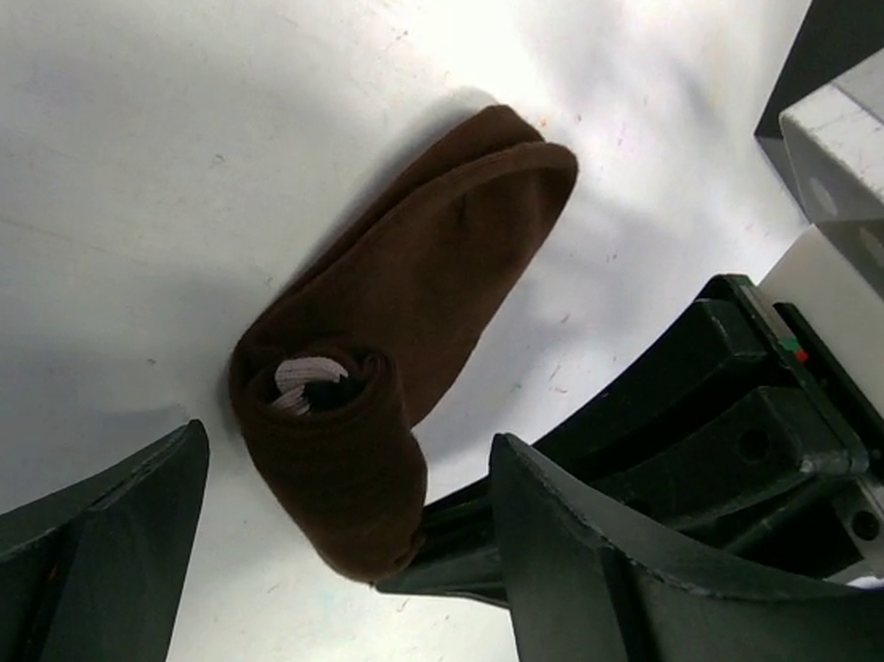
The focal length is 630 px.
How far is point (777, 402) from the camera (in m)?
0.14
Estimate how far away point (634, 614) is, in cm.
6.8
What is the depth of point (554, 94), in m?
0.21
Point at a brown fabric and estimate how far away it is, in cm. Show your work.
Position in the image: (398, 302)
Opposite edges: (295, 521), (466, 122)
Size in pixels = sqrt((466 - 295)^2 + (521 - 122)^2) = 434 px
True size: about 12.4 cm
Distance from the camera = focal length * true size / size in pixels = 630 * 12.4 / 434 = 18.0 cm
